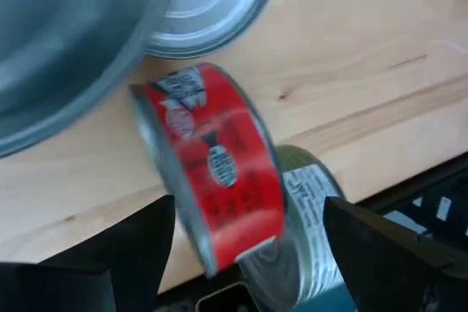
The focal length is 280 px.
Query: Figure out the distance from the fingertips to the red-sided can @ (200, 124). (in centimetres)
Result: Around 4 cm.
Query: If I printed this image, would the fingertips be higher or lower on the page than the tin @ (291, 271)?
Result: Higher.
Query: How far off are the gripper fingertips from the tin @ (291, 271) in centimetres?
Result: Around 5 cm.
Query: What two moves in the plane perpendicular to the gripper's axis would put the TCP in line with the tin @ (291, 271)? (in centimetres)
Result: Right by 3 cm, then down by 4 cm.
